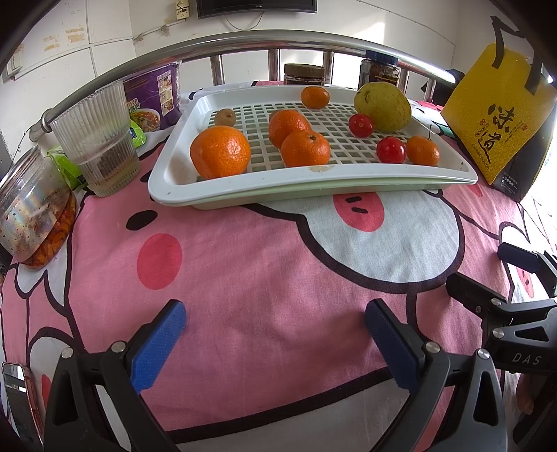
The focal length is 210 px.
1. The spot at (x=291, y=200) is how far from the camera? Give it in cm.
The camera is 16.0 cm from the spot at (x=291, y=200).
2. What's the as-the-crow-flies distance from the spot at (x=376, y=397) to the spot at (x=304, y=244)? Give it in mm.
I get 103 mm.
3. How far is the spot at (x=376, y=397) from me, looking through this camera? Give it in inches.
The camera is 3.1 in from the spot at (x=376, y=397).
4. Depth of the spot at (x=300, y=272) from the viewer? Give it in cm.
Roughly 12.5 cm.
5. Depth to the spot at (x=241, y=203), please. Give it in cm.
Around 15.4 cm.
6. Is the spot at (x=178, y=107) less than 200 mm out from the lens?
no
